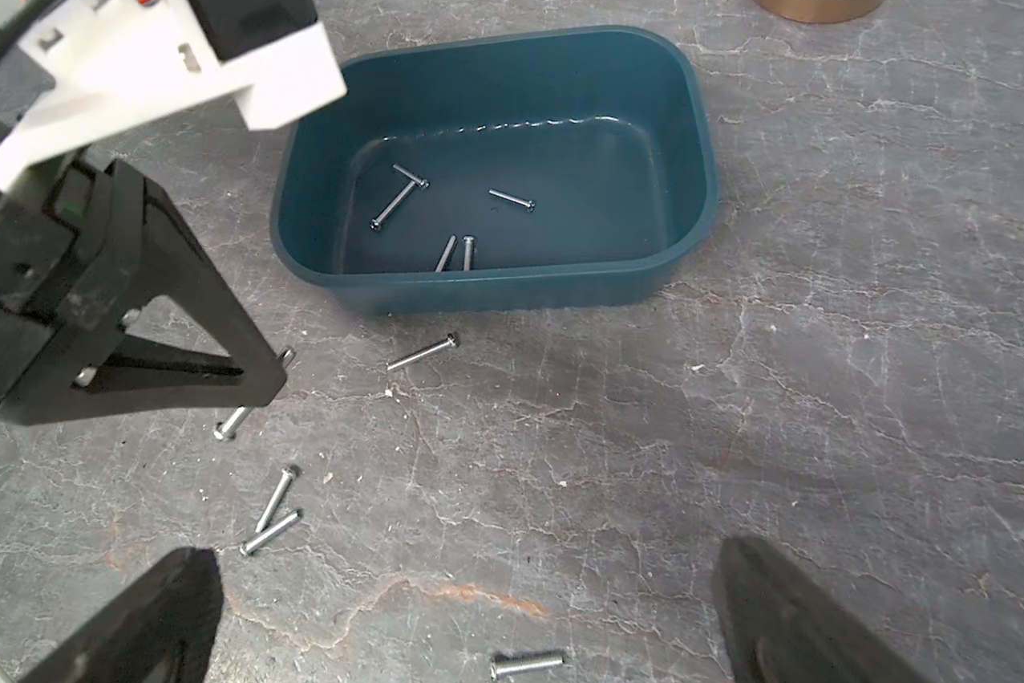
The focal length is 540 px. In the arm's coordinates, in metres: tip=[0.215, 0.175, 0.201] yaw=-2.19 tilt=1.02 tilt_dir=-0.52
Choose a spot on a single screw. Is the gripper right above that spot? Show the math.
Single screw: pixel (528, 663)
Spot straight below the gripper: (534, 618)
Gap right in the picture ≈ -0.004 m
Gap up in the picture ≈ -0.017 m
Picture right, in the arm's axes = (cos(yaw), sin(yaw)) = (cos(-2.19), sin(-2.19)) = (-0.580, -0.814)
Picture up, in the arm's axes = (-sin(yaw), cos(yaw)) = (0.814, -0.580)
Move = gap right * picture right + gap up * picture up = -0.004 * (-0.580, -0.814) + (-0.017) * (0.814, -0.580) = (-0.012, 0.013) m
Goal = tip + move = (0.215, 0.175) + (-0.012, 0.013) = (0.203, 0.188) m
Length of the move = sqrt((-0.012)^2 + 0.013^2) = 0.018 m
Lined up (within 0.02 m)? 0.018 < 0.02, so yes
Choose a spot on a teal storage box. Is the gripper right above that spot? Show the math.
Teal storage box: pixel (700, 149)
Spot straight below the gripper: (534, 618)
Gap right in the picture ≈ 0.104 m
Gap up in the picture ≈ 0.199 m
Picture right, in the arm's axes = (cos(yaw), sin(yaw)) = (cos(-2.19), sin(-2.19)) = (-0.580, -0.814)
Picture up, in the arm's axes = (-sin(yaw), cos(yaw)) = (0.814, -0.580)
Move = gap right * picture right + gap up * picture up = 0.104 * (-0.580, -0.814) + 0.199 * (0.814, -0.580) = (0.102, -0.200) m
Goal = tip + move = (0.215, 0.175) + (0.102, -0.200) = (0.317, -0.025) m
Length of the move = sqrt(0.102^2 + (-0.200)^2) = 0.225 m
Lined up (within 0.02 m)? 0.225 >= 0.02, so no
